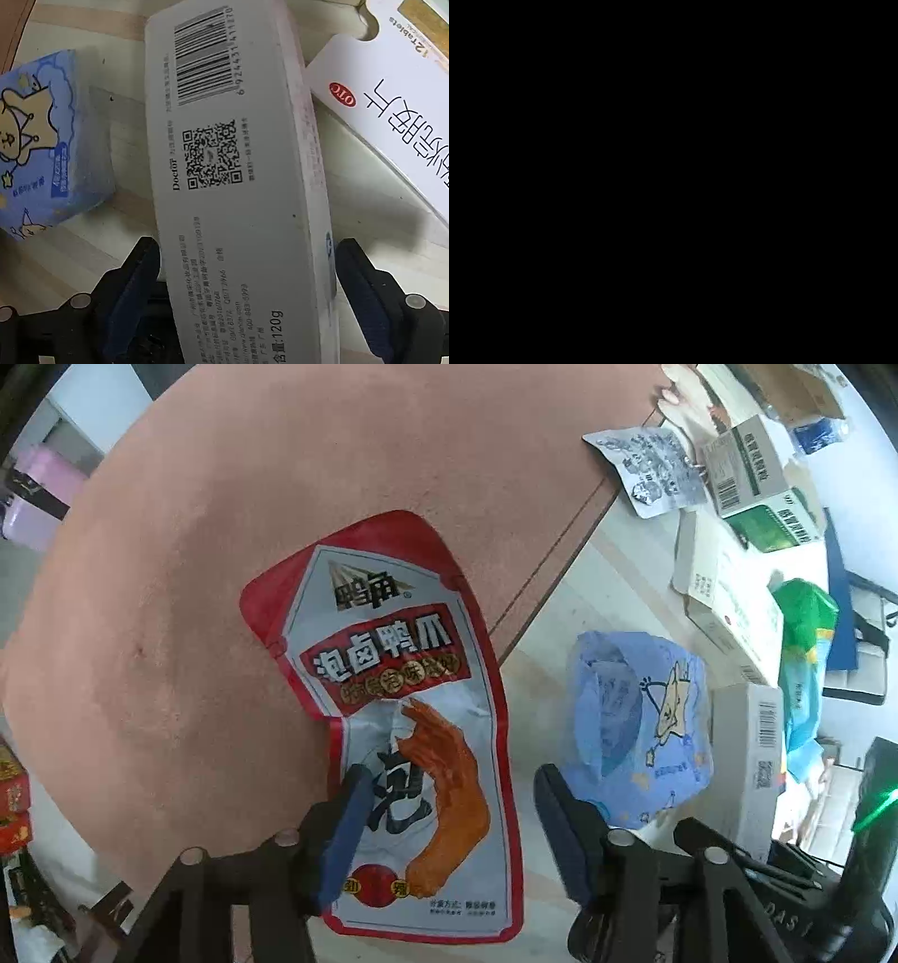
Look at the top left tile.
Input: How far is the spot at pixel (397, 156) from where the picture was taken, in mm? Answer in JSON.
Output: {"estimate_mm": 99}
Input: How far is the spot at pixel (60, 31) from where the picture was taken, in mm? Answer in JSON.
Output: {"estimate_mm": 129}
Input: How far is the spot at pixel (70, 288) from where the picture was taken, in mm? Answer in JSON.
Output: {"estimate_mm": 145}
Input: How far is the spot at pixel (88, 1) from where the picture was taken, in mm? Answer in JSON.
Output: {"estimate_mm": 122}
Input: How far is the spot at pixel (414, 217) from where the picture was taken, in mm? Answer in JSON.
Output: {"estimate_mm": 103}
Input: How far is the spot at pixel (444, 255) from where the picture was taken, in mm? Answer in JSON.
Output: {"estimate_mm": 100}
